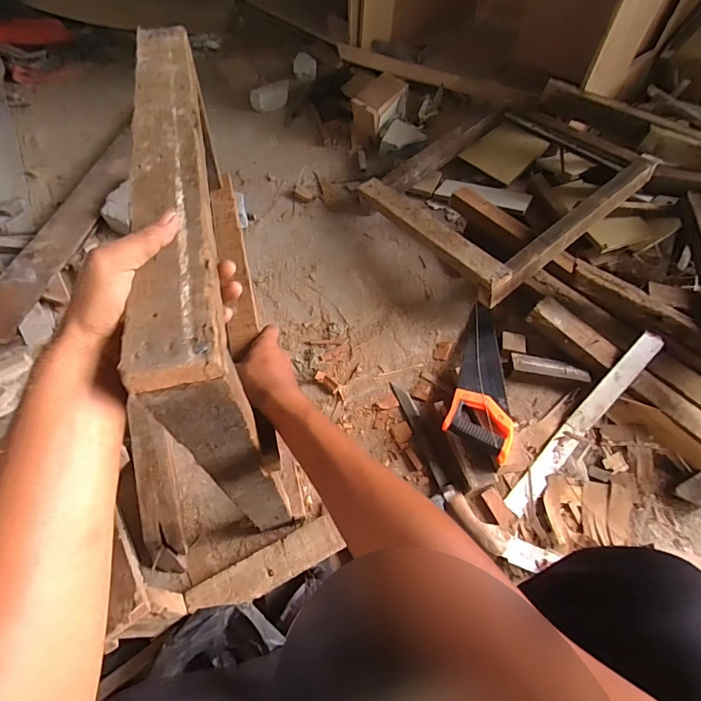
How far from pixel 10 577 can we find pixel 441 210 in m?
1.192

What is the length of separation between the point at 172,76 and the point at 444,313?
71.8 centimetres

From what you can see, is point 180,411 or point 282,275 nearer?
point 180,411

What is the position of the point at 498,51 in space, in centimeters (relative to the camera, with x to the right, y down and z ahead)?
(62.7, -126.2, 172.5)

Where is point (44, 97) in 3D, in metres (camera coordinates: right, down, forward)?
(-1.189, -0.983, 1.584)

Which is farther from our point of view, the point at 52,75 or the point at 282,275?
the point at 52,75

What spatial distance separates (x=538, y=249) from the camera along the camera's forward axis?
90.1 centimetres

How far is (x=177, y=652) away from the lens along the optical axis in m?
0.551

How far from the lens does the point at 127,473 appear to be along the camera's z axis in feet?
2.367

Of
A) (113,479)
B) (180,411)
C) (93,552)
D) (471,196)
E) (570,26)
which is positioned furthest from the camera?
(570,26)

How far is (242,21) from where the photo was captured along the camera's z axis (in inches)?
75.41

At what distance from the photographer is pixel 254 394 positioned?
408mm

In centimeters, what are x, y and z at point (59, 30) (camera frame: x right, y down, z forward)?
(-132.2, -145.2, 185.2)

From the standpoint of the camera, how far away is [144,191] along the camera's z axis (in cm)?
33.8

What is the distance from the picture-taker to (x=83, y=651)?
0.210m

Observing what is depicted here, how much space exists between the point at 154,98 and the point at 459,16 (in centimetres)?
201.7

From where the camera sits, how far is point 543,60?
152.8cm

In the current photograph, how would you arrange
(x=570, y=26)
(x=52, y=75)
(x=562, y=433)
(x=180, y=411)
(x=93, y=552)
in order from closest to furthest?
(x=93, y=552) → (x=180, y=411) → (x=562, y=433) → (x=570, y=26) → (x=52, y=75)

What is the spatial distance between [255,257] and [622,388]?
0.901m

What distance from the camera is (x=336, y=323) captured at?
96.2 centimetres

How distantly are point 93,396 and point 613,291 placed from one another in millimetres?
934

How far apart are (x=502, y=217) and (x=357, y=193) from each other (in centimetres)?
42.8

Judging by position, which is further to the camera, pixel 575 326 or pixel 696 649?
pixel 575 326
